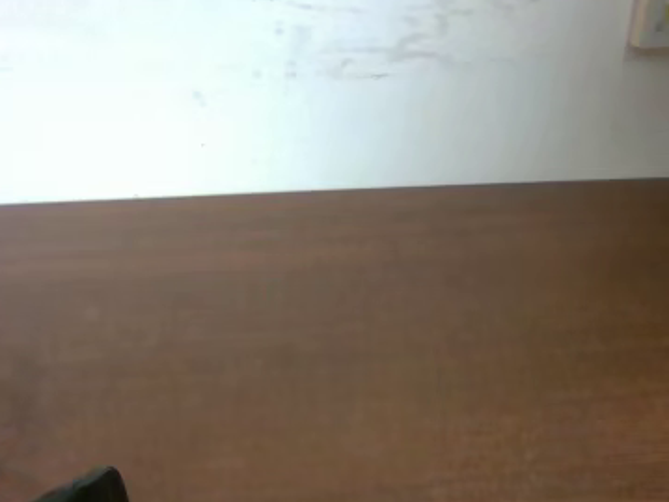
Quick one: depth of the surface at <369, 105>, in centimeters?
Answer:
60.4 cm
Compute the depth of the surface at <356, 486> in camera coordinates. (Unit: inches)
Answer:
12.0 in
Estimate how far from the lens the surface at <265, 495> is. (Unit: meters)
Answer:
0.306 m
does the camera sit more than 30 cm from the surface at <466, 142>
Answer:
Yes
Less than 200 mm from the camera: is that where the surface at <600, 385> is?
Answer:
No
